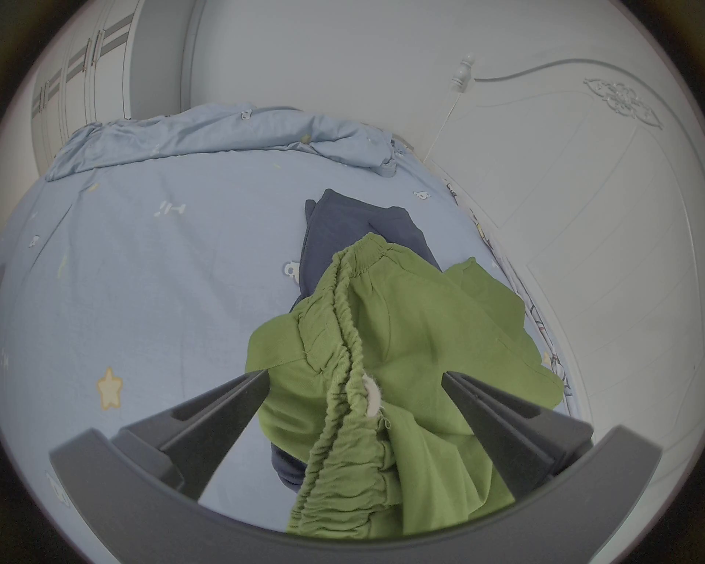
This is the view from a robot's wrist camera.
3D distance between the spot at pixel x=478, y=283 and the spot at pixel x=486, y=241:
23.2 cm.
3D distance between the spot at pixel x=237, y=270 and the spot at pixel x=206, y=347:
8.4 cm.
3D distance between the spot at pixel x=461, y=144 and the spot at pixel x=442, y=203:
34.1 cm.
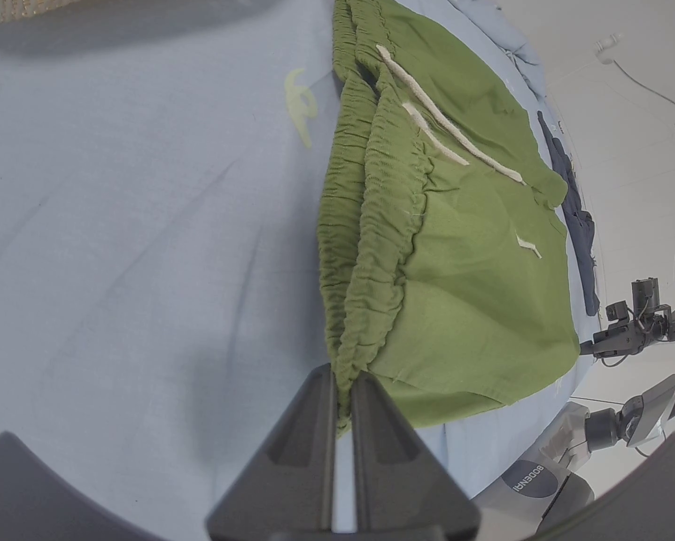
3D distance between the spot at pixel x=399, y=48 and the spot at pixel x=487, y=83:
11.6 cm.
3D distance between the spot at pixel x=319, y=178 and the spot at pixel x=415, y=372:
10.7 cm.
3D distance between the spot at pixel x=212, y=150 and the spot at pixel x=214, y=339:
8.1 cm.
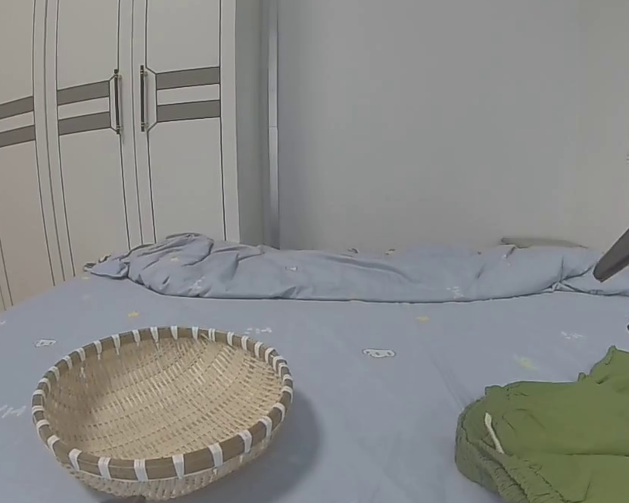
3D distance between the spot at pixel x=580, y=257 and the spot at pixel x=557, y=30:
141.7 cm.
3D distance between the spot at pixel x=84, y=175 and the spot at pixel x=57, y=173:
13.1 cm.
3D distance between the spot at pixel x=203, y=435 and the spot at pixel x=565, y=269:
104.7 cm.
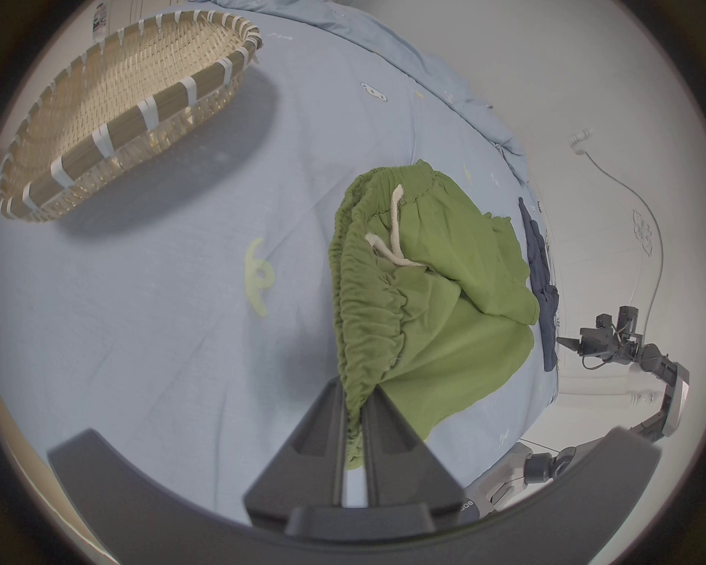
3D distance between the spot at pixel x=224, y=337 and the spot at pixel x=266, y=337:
2.8 cm.
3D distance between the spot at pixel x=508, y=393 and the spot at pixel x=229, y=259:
47.9 cm.
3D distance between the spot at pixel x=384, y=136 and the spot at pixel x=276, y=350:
27.3 cm.
